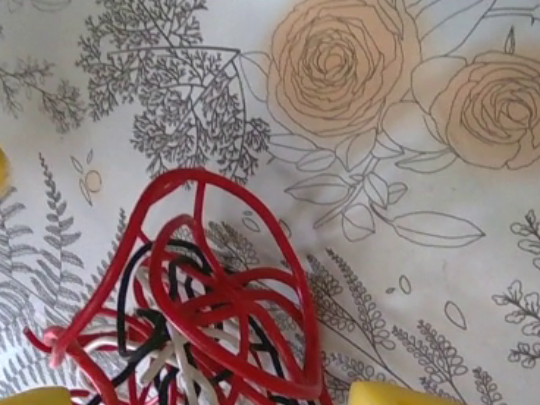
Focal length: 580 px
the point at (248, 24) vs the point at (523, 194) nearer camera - the point at (523, 194)
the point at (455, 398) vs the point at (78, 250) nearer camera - the point at (455, 398)
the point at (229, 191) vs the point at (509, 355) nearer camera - the point at (509, 355)
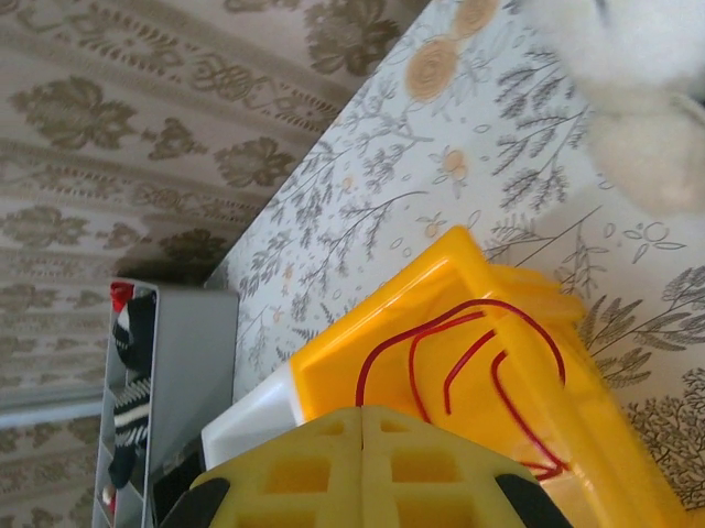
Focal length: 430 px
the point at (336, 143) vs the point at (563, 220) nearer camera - the point at (563, 220)
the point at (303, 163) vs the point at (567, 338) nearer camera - the point at (567, 338)
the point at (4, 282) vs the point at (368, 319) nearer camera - the point at (368, 319)
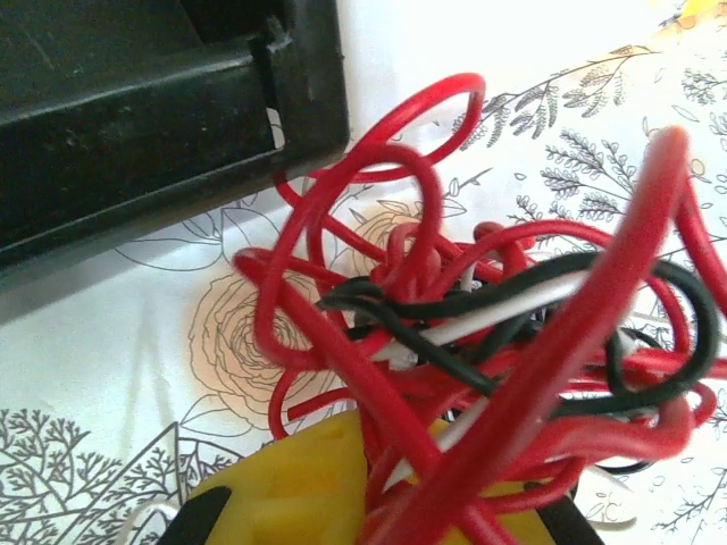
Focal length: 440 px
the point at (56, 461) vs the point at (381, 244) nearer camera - the point at (56, 461)
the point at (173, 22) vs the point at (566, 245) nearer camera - the point at (173, 22)
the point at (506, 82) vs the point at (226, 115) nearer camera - the point at (226, 115)
